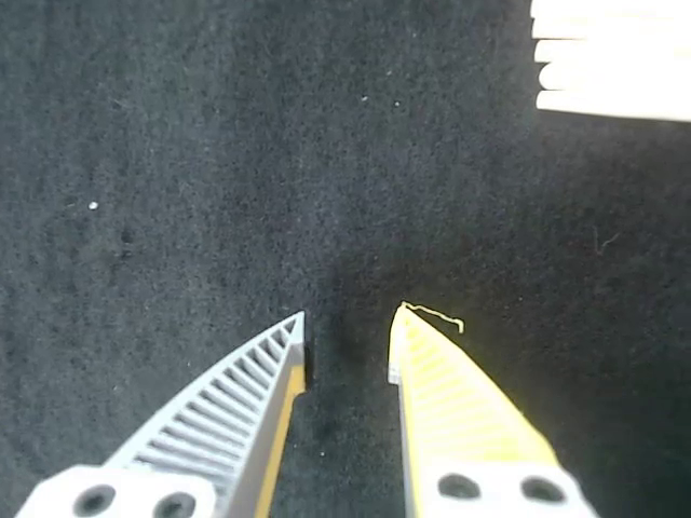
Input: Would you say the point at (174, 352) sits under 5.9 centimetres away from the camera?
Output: No
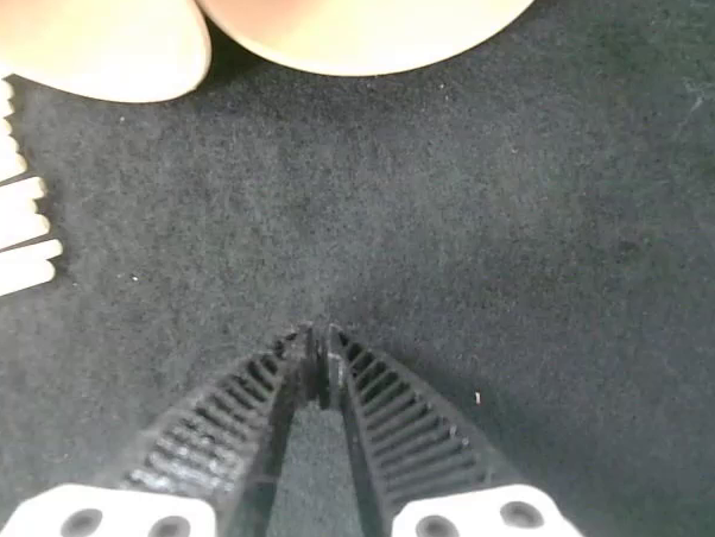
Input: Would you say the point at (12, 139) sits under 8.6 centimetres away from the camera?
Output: No
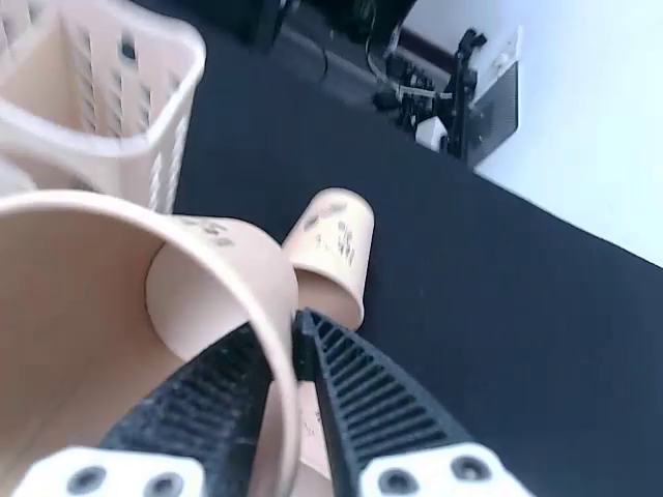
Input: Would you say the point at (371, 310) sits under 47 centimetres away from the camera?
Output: Yes
